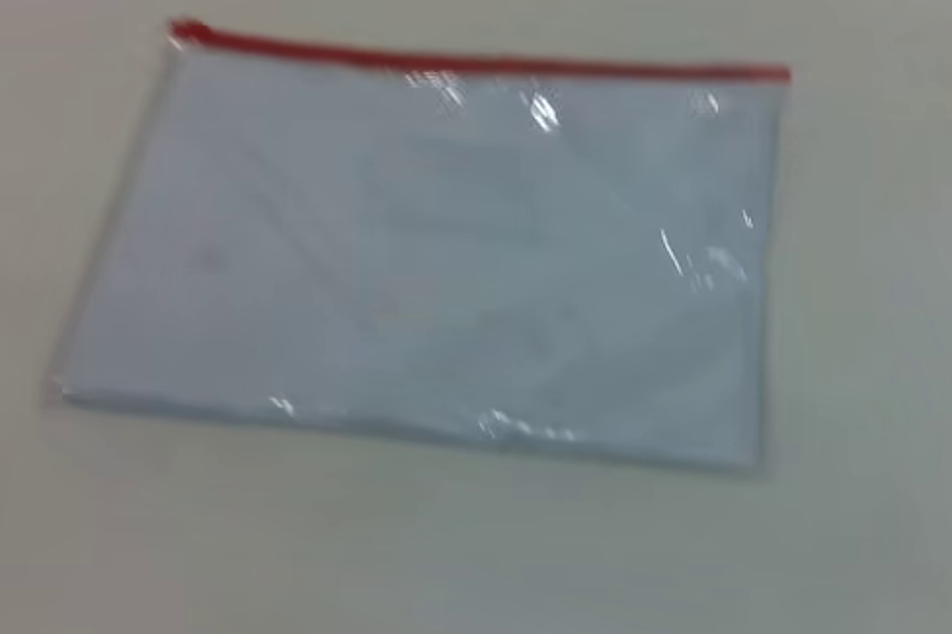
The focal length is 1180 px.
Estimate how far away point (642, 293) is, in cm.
57.1
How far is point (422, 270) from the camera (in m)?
0.56
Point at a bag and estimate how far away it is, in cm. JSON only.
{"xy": [430, 256], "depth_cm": 57.0}
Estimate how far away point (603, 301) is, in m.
0.57
